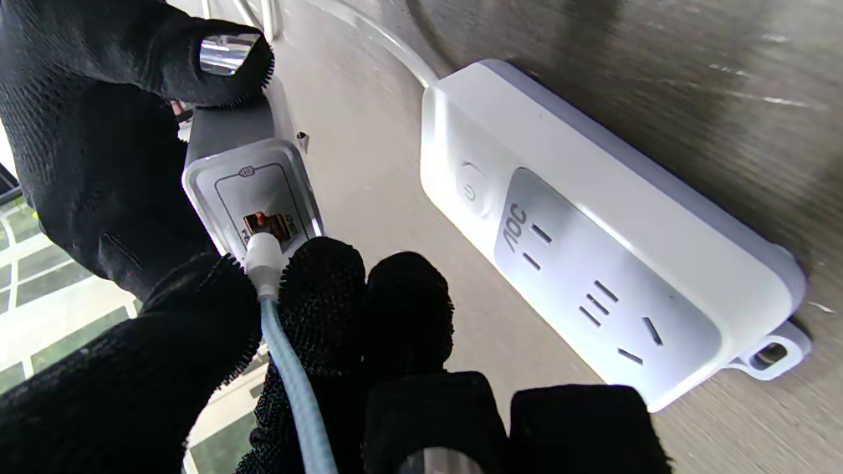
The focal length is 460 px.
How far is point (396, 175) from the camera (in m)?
0.27
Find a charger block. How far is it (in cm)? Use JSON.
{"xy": [666, 292], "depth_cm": 9.8}
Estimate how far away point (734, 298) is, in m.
0.09
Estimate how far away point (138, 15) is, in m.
0.12
